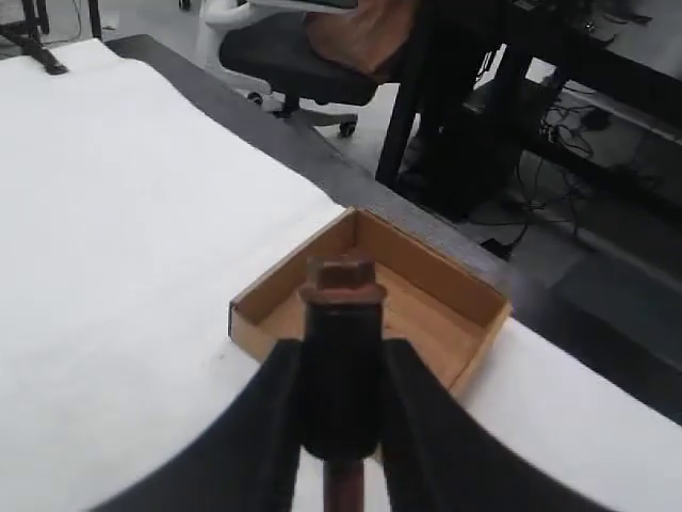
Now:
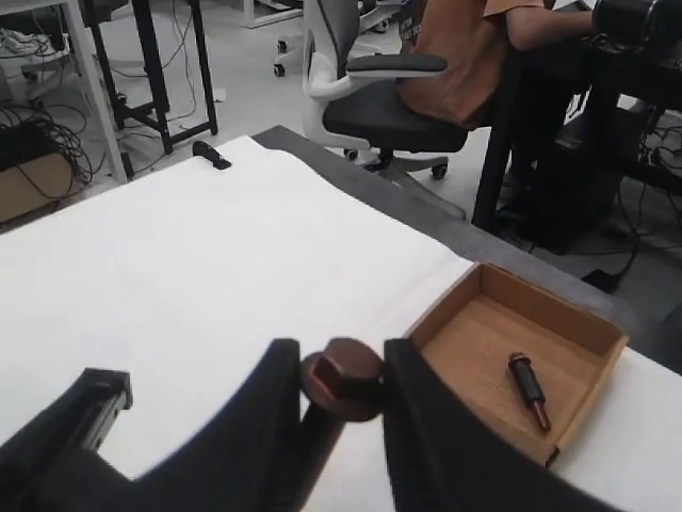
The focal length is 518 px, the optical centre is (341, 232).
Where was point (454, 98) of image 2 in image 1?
[364, 45]
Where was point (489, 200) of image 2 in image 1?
[393, 159]
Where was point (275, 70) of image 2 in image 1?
[180, 3]
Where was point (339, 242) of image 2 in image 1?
[192, 172]
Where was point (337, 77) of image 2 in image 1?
[236, 4]
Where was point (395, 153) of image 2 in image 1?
[301, 103]
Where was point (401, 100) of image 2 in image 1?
[309, 43]
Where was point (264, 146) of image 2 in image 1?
[118, 54]
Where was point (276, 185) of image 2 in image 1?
[123, 99]
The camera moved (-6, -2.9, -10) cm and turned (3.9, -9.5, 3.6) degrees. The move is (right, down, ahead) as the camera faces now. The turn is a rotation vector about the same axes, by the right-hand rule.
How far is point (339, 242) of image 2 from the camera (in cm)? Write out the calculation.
Match in image 1: (192, 172)
Lens distortion: small
Corrected for the turn = (192, 172) rotated by (-3.9, 9.5, -3.6) degrees = (280, 215)
Parallax in x = 280 − 339 = -59 px
Pixels from centre = 280 − 341 = -61 px
Depth = (focal length × move right − pixels from centre × move ahead) ÷ parallax = (518 × (-6) − (-61) × (-10)) ÷ (-59) = (-3108 − 610) ÷ (-59) = -3718 ÷ (-59) = 63.0 cm
